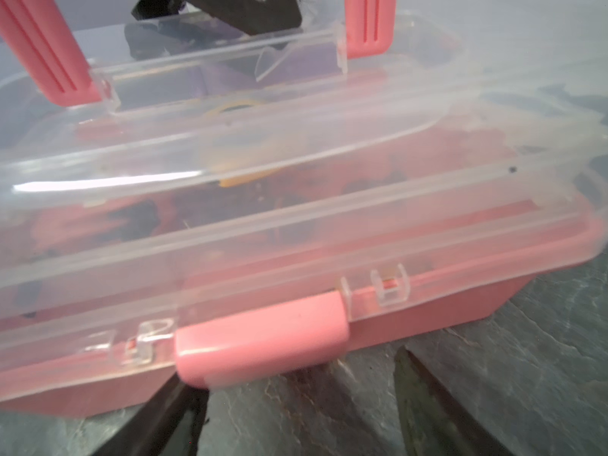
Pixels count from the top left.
Q1. Is the pink latch at column 268, row 341 within a radius of 0.8 in around the gripper fingertips?
A: Yes B: No
A1. B

